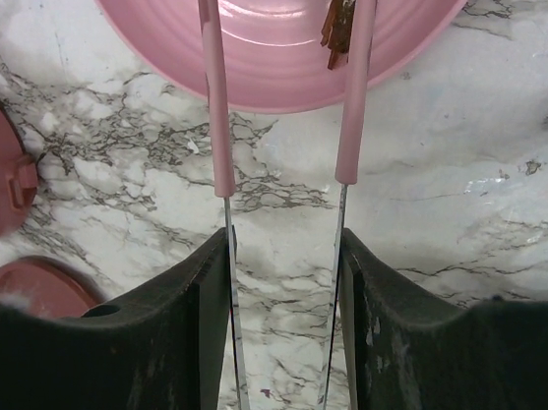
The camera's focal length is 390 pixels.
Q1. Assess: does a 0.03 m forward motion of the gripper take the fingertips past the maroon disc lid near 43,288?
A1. no

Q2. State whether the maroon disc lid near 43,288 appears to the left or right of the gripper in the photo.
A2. left

